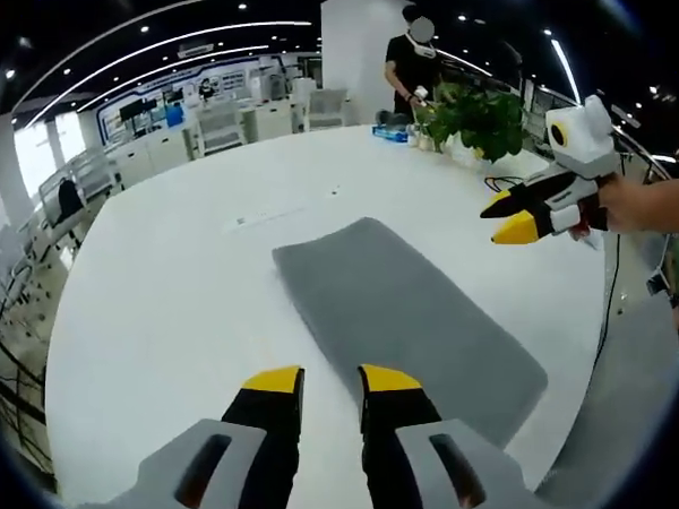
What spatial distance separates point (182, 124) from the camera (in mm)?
2059

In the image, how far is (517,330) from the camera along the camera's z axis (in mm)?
243

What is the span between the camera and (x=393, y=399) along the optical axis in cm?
7.4

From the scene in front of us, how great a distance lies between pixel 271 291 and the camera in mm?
297

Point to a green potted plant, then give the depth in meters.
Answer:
(475,118), 0.550 meters

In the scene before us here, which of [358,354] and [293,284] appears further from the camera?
[293,284]

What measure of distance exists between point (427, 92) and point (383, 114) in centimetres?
57.5

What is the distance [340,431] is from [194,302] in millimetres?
241

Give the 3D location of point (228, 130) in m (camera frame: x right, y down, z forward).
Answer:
(-1.150, -1.282, 2.050)

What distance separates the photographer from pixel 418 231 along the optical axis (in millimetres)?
403

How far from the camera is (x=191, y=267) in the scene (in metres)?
0.326

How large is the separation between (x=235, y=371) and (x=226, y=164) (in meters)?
0.680

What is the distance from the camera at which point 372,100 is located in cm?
241.2

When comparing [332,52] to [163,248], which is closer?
[163,248]

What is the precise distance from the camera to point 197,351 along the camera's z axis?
0.736 feet

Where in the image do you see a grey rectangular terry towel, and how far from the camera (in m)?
(407,322), 0.263 m

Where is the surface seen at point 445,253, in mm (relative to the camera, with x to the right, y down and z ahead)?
(169, -1, 358)

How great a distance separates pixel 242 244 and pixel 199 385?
9.12 inches

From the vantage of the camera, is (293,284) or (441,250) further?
(441,250)

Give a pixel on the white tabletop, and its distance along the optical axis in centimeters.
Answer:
(178, 288), 29.2 centimeters
